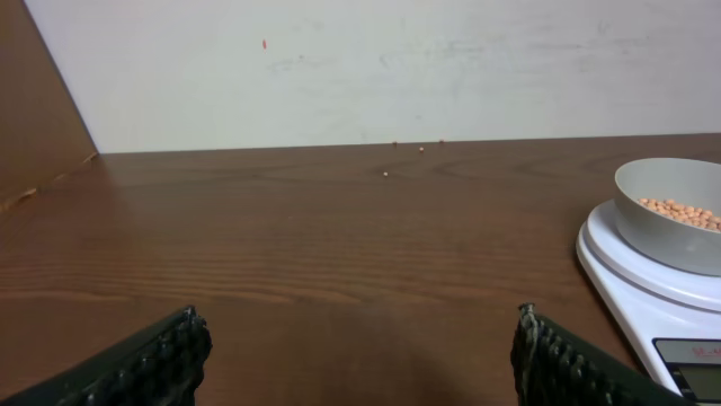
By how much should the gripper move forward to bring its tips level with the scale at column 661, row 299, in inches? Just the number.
5.4
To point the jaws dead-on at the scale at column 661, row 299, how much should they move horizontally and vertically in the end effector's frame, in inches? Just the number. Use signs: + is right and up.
(8.6, -4.3)
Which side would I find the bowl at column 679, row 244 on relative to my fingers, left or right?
right
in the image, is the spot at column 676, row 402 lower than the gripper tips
yes
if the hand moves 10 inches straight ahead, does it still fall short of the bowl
no
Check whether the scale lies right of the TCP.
yes
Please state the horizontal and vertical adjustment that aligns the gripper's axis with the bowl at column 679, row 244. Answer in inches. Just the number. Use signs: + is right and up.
(8.9, -2.6)
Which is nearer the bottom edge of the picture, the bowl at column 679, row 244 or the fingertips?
the fingertips
